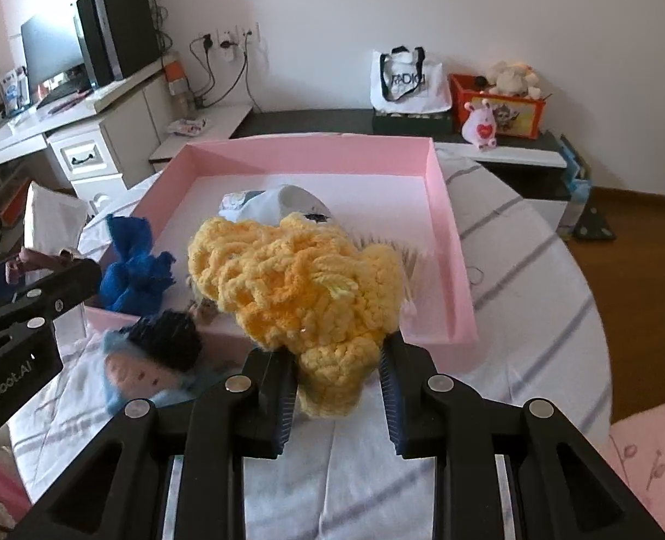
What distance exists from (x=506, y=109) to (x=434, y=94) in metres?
0.269

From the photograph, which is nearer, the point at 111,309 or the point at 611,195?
the point at 111,309

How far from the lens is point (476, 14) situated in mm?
897

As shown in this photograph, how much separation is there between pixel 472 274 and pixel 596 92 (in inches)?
59.80

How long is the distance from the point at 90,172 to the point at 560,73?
6.188 ft

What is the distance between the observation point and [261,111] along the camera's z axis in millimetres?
1295

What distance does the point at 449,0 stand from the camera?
2.872ft

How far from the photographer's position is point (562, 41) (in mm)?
883

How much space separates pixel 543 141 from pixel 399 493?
1330 mm

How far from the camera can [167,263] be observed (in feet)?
0.840

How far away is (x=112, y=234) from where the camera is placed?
0.759ft

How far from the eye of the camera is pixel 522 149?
3.284 ft

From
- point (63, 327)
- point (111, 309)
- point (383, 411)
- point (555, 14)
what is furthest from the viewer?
point (555, 14)

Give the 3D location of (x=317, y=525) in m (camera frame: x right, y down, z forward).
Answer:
(-0.009, 0.147, 0.152)

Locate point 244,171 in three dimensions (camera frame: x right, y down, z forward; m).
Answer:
(-0.106, -0.116, 0.382)

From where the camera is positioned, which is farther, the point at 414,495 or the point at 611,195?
the point at 611,195

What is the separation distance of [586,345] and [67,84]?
1.928m

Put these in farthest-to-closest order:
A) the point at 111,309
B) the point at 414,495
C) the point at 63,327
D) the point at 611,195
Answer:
the point at 611,195 → the point at 111,309 → the point at 414,495 → the point at 63,327

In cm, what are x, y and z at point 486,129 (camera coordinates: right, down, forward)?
(51.5, -45.8, 96.4)

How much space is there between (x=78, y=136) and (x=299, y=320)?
3.881 ft

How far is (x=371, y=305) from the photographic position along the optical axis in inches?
3.65

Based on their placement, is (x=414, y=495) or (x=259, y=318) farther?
(x=414, y=495)

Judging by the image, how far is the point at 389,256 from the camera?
0.347 feet
